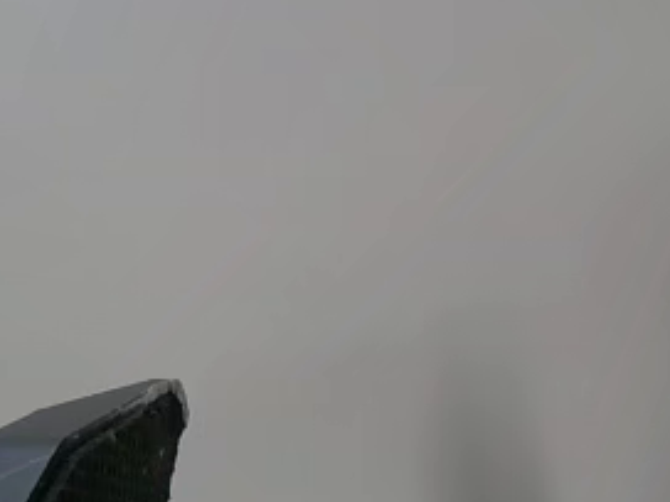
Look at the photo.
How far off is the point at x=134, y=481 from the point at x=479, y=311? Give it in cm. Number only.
9.6

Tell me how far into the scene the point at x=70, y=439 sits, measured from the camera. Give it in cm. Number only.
7.6

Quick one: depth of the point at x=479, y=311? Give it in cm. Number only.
17.1

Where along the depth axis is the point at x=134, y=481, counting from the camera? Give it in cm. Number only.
8.5

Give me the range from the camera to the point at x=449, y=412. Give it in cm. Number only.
16.4

